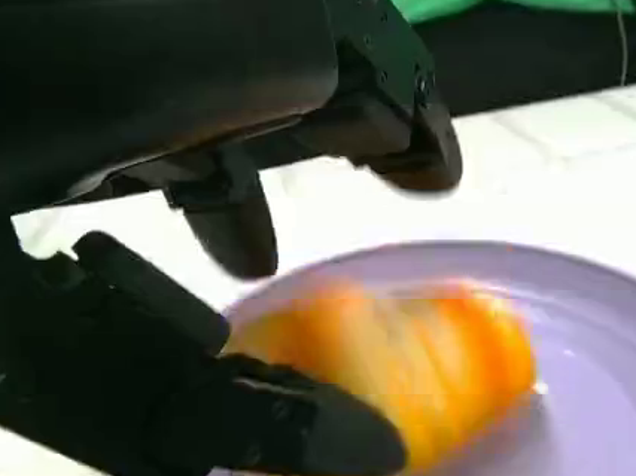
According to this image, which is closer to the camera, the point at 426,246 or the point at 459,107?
the point at 426,246

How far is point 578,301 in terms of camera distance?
0.229 metres

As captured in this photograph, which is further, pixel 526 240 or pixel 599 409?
pixel 526 240

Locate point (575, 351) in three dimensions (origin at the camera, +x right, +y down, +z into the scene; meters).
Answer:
(0.098, 0.044, 0.217)

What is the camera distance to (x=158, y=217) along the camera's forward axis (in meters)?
0.414

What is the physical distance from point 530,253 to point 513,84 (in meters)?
0.289

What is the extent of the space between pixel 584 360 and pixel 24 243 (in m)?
0.368

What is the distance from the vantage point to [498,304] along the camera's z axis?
0.244 meters

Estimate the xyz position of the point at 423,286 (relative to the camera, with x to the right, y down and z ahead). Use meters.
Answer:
(0.047, 0.021, 0.256)

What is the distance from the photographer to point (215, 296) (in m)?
0.311

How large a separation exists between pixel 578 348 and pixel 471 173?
0.638ft

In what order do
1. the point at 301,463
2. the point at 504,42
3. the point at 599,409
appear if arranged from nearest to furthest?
the point at 301,463
the point at 599,409
the point at 504,42

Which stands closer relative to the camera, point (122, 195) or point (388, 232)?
point (388, 232)

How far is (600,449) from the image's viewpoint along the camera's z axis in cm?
18.1

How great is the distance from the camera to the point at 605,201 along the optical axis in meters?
0.328

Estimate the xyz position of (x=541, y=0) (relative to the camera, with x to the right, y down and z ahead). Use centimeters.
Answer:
(17.8, -19.0, 46.2)

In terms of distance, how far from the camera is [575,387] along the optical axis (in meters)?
0.204

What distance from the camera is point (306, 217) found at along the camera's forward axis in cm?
37.4

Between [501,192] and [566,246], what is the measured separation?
0.238ft

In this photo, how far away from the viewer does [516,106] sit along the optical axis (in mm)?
494

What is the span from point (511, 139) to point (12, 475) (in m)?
0.371

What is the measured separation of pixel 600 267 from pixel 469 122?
0.903ft

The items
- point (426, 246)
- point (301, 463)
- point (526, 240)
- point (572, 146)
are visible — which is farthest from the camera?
point (572, 146)
